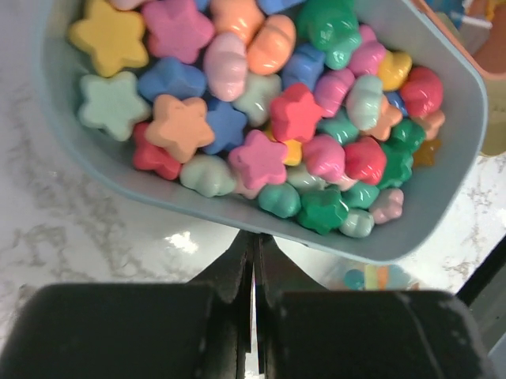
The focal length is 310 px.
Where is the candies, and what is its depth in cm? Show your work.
Pixel: (260, 118)
Edges: (247, 116), (268, 76)
Size in pixels = √((268 − 247)² + (116 − 76)²) = 45 px
Physical size ≈ 1.8 cm
Depth = focal length × physical size / size in pixels = 310 × 1.8 / 45 = 12.4 cm
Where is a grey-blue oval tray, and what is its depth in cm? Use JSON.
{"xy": [462, 118], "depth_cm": 15.1}
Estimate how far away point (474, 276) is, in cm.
30.9
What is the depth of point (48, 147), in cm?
11.6
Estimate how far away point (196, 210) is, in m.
0.108
